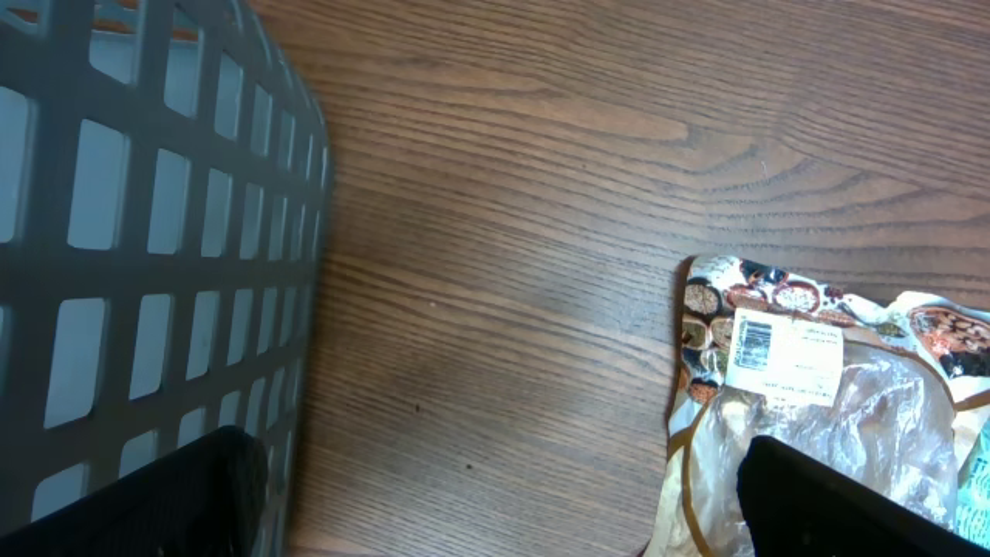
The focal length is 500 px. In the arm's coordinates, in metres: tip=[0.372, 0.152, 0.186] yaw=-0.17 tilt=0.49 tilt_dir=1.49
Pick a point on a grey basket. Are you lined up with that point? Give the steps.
Grey basket: pixel (160, 76)
Going straight down, the gripper lands at: (512, 348)
Error right in the image ≈ -0.083 m
Error up in the image ≈ 0.084 m
Image right, in the arm's axes = (cos(yaw), sin(yaw)) = (cos(-0.17), sin(-0.17)) = (0.986, -0.169)
Image up, in the arm's axes = (-sin(yaw), cos(yaw)) = (0.169, 0.986)
Move = error right × image right + error up × image up = -0.083 × (0.986, -0.169) + 0.084 × (0.169, 0.986) = (-0.068, 0.097) m
Goal = tip + move = (0.372, 0.152) + (-0.068, 0.097) = (0.304, 0.249) m
Length of the move = √((-0.068)² + 0.097²) = 0.118 m
Lined up (within 0.02 m)? 0.118 ≥ 0.02, so no
